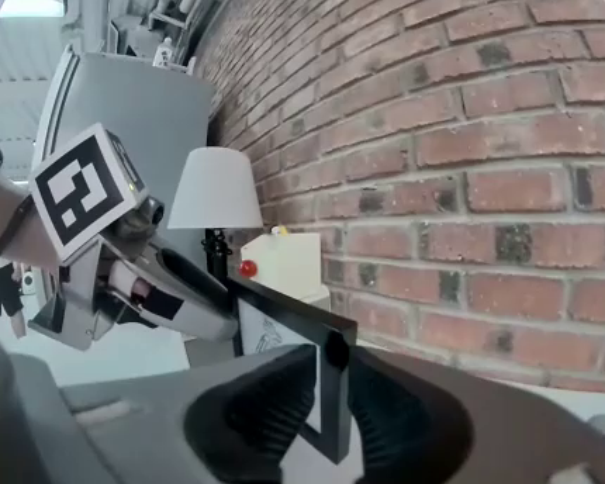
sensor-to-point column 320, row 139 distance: 37.5 centimeters
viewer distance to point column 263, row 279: 32.9 centimeters
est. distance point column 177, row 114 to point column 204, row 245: 49.6 centimeters
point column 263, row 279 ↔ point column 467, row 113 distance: 36.2 centimeters
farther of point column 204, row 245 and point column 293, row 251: point column 204, row 245
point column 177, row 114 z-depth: 62.4 centimeters
